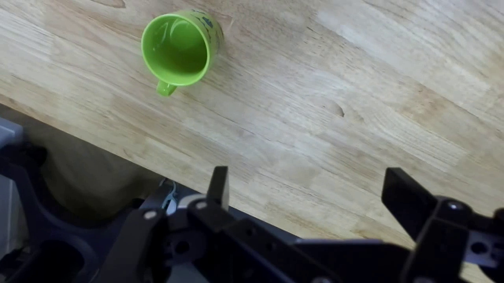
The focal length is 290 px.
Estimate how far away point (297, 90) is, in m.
0.460
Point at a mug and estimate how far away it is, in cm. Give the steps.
Location: (182, 36)
Edge pixels: (145, 63), (222, 31)
Size in pixels = √((222 − 145)² + (63 − 31)²) = 83 px
Real size ≈ 11.6 cm
Depth = focal length × real size ÷ size in pixels = 290 × 11.6 ÷ 83 = 40.5 cm
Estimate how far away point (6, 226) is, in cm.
155.6
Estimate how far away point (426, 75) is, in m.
0.431
